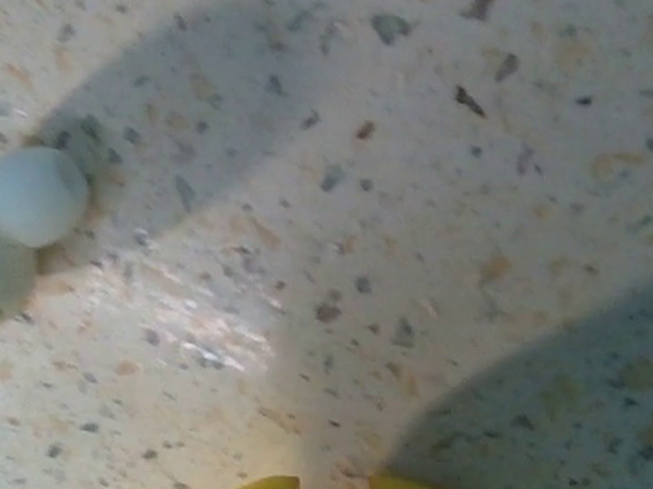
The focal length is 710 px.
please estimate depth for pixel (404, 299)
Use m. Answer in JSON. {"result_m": 0.09}
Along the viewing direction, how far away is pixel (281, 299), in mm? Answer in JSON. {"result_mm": 91}
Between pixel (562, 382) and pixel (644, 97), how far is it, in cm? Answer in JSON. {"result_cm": 3}
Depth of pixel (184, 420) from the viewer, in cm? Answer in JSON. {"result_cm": 10}
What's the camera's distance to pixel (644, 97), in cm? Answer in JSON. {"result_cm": 7}
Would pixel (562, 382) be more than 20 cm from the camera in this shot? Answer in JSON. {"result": false}
